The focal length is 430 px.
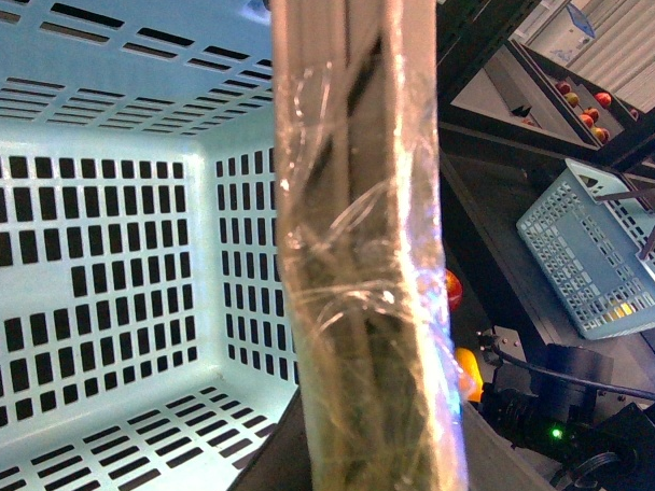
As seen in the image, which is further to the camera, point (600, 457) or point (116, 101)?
point (600, 457)

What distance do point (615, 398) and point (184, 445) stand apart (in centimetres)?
35.4

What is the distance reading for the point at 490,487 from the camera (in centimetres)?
5.6

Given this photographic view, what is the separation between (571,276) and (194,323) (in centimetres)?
90.8

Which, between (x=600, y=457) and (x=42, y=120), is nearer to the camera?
(x=42, y=120)

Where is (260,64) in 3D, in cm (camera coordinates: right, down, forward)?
(-3.1, -8.4, 20.1)

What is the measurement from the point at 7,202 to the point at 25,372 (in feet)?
0.353

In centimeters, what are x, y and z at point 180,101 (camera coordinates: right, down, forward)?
(-8.3, -8.1, 24.2)

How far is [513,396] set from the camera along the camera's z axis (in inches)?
16.20

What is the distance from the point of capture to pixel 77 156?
28.5 cm

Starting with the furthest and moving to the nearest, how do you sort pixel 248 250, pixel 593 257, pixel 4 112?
pixel 593 257, pixel 248 250, pixel 4 112

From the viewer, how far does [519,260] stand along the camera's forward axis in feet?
3.240

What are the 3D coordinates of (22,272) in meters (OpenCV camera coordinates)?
(-0.193, 0.017, 0.268)

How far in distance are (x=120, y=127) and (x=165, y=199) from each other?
2.66 inches

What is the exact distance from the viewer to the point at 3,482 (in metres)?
0.245

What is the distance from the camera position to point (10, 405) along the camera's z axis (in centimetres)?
26.6

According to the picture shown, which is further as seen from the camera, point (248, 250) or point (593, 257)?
point (593, 257)

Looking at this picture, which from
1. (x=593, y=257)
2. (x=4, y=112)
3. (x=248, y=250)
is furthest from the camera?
(x=593, y=257)

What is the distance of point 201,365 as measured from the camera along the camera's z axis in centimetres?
35.2

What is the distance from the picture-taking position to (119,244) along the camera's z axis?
1.028 feet

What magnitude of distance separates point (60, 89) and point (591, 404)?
447 mm

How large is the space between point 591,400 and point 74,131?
0.452 metres

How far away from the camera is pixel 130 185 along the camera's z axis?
1.035ft
